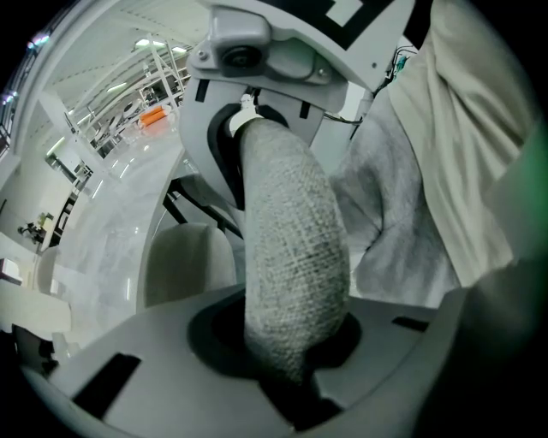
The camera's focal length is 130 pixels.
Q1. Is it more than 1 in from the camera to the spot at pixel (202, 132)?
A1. yes

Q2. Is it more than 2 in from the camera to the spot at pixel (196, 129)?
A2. yes

